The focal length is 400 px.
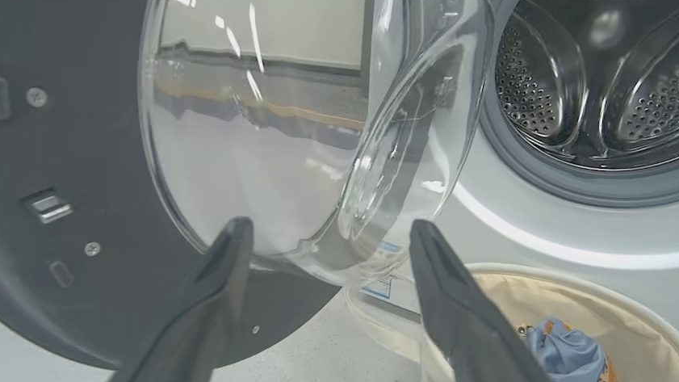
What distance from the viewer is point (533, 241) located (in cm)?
54.9

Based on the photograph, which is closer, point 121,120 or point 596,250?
point 121,120

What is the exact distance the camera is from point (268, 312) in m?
0.346

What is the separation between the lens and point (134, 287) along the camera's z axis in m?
0.225

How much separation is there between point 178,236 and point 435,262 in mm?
192

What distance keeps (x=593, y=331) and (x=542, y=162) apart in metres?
0.246

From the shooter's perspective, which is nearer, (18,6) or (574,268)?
(18,6)

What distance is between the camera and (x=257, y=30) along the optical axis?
0.674ft

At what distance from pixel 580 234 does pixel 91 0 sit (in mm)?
577

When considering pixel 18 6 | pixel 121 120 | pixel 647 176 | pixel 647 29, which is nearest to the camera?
pixel 18 6

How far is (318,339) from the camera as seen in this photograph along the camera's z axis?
0.702 metres

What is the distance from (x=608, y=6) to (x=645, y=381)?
0.584m

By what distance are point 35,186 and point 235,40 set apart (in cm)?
11.3

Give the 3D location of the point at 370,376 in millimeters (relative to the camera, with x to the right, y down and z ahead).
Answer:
(52, 302, 638)

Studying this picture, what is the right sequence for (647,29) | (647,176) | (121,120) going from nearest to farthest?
1. (121,120)
2. (647,176)
3. (647,29)

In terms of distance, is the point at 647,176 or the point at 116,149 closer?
the point at 116,149

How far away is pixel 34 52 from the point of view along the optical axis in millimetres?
153

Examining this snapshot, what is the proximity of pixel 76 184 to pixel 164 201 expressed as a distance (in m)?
0.047

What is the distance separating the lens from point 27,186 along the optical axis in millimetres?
165

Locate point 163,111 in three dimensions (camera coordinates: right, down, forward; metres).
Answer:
(-0.089, -0.040, 0.201)

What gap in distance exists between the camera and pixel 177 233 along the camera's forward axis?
235 mm

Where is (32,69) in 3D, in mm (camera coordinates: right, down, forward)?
(-122, -49, 154)

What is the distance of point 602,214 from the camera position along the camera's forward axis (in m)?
0.498
